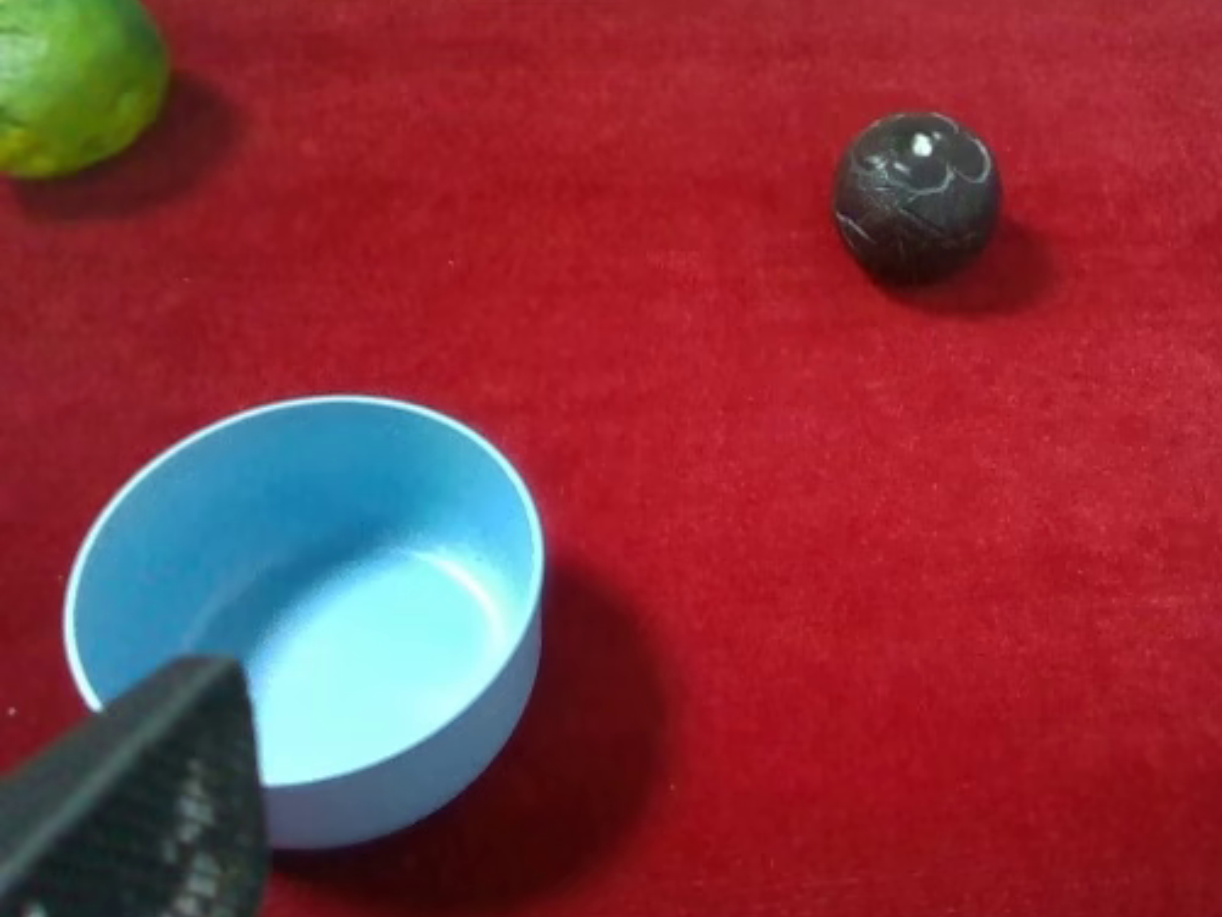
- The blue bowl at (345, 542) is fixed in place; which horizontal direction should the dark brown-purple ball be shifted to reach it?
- left
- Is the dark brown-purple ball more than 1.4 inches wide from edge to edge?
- yes
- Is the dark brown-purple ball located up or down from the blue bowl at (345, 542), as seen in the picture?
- up
